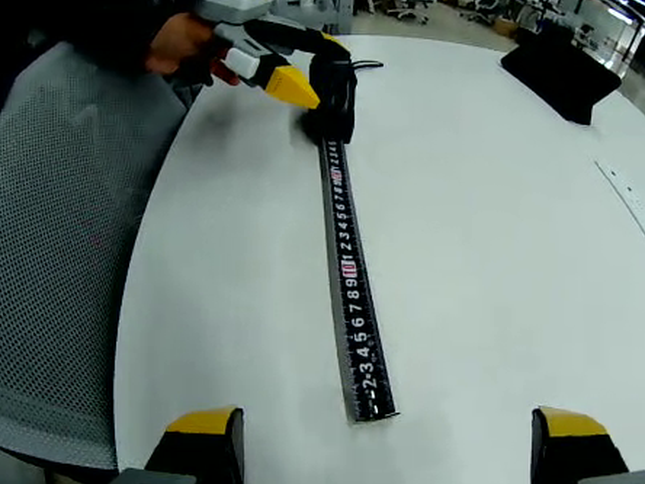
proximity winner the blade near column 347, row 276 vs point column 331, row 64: The blade near column 347, row 276.
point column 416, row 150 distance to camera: 30.2 cm.
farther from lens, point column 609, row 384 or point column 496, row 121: Point column 496, row 121.
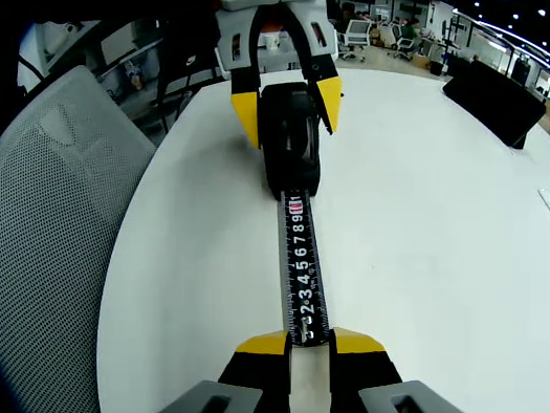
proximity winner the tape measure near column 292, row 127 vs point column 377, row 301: Point column 377, row 301.
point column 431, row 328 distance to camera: 10.4 cm.
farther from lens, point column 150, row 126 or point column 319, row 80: Point column 150, row 126.
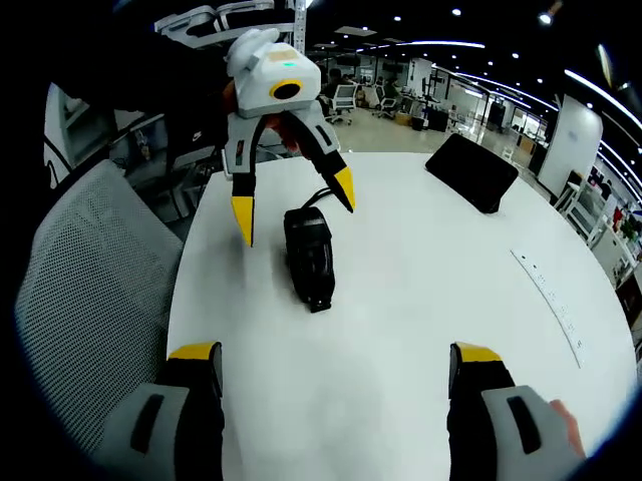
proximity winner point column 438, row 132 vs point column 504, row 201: Point column 504, row 201.
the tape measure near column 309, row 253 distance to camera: 20.4 cm.
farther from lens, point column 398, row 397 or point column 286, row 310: Point column 286, row 310.
